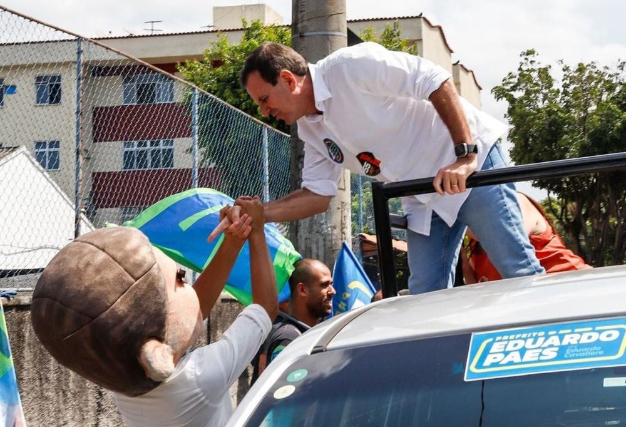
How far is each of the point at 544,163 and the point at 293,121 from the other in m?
1.33

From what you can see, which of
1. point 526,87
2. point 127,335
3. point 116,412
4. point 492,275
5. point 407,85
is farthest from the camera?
point 526,87

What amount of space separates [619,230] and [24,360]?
20035 millimetres

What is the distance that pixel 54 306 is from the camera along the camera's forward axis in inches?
90.4

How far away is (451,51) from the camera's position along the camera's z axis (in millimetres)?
46156

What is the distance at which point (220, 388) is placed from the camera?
2.47 m

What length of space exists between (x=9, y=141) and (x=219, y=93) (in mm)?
16833

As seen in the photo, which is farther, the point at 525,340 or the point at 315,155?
the point at 315,155

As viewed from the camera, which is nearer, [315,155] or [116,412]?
[315,155]

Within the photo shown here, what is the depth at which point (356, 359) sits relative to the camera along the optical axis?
1961 mm

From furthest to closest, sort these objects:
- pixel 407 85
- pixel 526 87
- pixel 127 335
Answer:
pixel 526 87, pixel 407 85, pixel 127 335

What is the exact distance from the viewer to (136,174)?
850 centimetres

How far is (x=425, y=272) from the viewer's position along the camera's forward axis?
156 inches

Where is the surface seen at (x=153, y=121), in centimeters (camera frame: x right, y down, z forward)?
(-177, -103, 1041)

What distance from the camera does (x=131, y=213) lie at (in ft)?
24.3

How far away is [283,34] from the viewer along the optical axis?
25.0 meters

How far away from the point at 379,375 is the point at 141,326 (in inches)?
26.6

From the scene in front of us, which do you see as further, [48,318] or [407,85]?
[407,85]

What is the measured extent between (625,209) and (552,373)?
22.8m

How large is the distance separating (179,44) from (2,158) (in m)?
34.9

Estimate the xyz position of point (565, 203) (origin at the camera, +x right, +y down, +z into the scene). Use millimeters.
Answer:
(6287, -242, 23328)

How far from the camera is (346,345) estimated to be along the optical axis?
6.65 ft

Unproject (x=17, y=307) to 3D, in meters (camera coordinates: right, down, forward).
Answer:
(-1.72, 0.55, 5.45)
